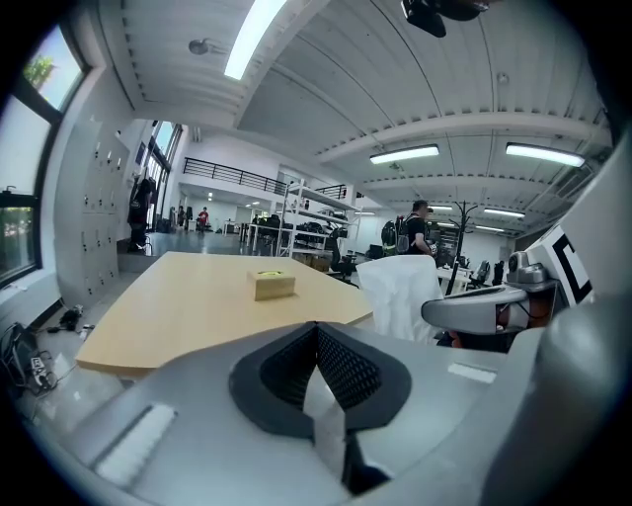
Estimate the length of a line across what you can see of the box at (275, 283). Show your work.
Physical size ≈ 15.2 cm
Edge pixels: (254, 287), (295, 280)
Apparent size = √((295 - 254)² + (287 - 280)²) = 42 px
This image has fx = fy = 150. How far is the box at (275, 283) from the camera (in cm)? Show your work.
Depth = focal length × physical size / apparent size = 150 × 15.2 / 42 = 54.3 cm
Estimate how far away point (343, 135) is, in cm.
226.3
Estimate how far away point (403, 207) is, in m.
4.826
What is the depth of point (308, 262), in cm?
308.8
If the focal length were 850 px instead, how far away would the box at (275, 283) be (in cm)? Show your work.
Depth = focal length × physical size / apparent size = 850 × 15.2 / 42 = 307.6 cm
